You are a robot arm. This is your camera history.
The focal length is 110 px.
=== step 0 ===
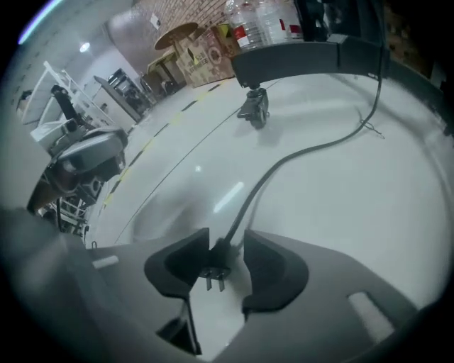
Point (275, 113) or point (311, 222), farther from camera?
point (275, 113)
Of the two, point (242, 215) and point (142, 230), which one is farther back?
point (142, 230)
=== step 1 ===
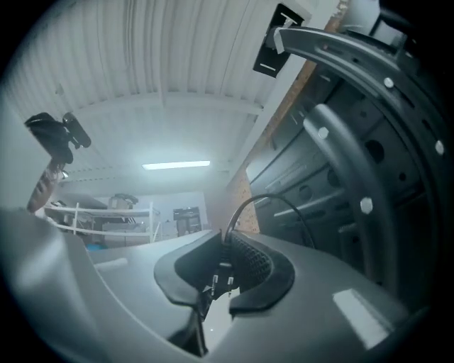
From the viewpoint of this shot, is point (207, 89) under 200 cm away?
yes
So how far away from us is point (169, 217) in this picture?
about 296.3 cm
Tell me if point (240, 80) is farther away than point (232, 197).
no
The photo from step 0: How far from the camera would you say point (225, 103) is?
about 29.3 cm
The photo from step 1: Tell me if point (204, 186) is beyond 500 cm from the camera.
no
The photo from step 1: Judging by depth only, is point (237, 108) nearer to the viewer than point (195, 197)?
yes
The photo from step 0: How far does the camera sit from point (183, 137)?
about 27.6 cm
